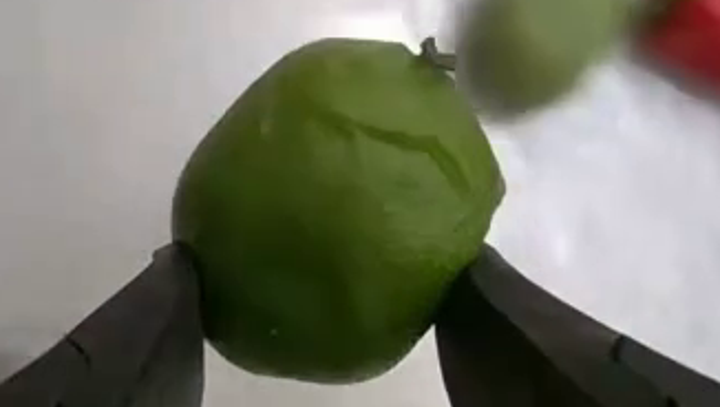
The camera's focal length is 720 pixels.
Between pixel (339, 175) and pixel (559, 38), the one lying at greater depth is pixel (559, 38).
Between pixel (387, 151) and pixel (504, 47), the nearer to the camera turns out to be pixel (387, 151).
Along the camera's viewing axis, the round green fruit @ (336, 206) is 9 centimetres out.
